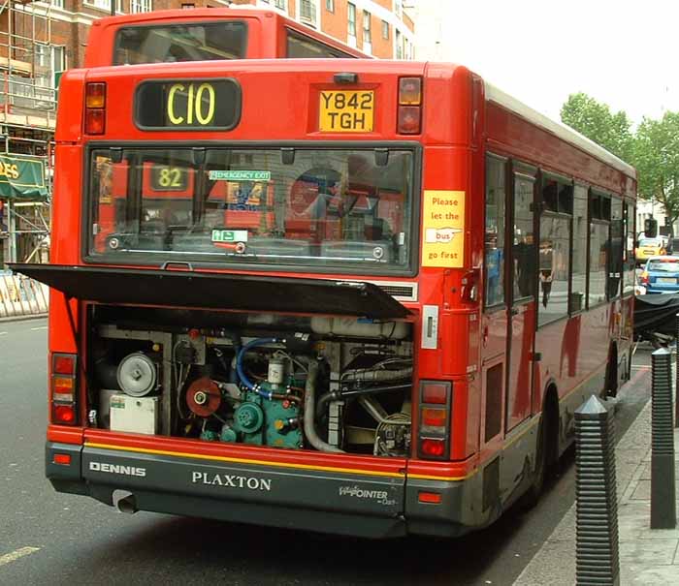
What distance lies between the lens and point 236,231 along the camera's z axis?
582cm

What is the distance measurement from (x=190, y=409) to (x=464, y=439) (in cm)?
169

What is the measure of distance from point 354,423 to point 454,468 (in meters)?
0.79

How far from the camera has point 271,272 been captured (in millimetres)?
5711

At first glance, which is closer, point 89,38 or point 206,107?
point 206,107

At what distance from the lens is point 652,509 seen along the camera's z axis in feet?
21.9

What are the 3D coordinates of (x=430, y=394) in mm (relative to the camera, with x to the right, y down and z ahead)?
(476, 534, 5406)

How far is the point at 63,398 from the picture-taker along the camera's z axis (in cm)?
612

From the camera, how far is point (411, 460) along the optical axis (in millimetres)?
5430

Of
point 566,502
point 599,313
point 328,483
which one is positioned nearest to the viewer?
point 328,483

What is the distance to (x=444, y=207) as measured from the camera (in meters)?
5.38

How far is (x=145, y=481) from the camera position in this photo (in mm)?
5832

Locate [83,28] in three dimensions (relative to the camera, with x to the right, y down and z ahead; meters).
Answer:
(-9.97, -10.33, 40.22)

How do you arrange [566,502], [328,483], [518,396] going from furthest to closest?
[566,502]
[518,396]
[328,483]

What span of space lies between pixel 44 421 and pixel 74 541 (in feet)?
13.9

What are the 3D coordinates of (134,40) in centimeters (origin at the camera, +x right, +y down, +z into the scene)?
(-137, -169, 689)

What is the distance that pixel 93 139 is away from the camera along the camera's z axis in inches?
239

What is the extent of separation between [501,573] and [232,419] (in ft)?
6.15

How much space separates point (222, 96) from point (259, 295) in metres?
1.26

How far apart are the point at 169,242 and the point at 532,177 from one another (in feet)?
8.28

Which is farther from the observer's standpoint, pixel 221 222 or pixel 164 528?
pixel 164 528

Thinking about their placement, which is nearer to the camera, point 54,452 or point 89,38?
point 54,452

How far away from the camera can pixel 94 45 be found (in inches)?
275
